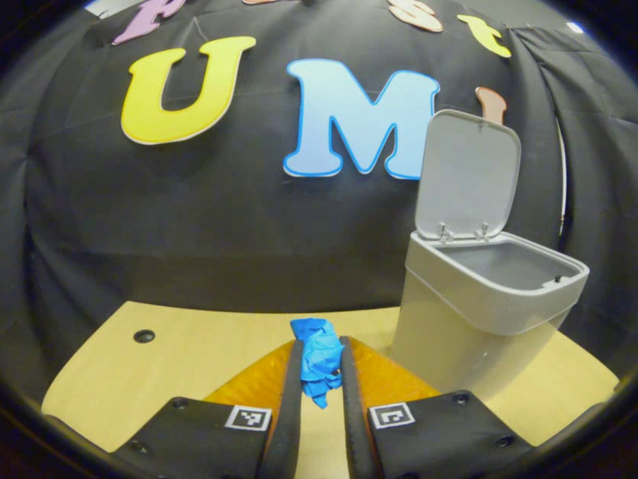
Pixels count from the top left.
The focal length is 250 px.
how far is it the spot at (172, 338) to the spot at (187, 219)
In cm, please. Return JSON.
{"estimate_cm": 30.6}
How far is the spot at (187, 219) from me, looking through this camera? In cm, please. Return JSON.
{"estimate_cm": 49.5}
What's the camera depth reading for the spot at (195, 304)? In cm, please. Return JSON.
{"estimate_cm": 55.2}
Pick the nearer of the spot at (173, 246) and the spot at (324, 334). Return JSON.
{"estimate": "spot at (324, 334)"}
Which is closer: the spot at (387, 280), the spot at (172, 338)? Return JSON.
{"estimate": "spot at (172, 338)"}
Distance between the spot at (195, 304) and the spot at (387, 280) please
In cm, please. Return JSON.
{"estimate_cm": 48.8}
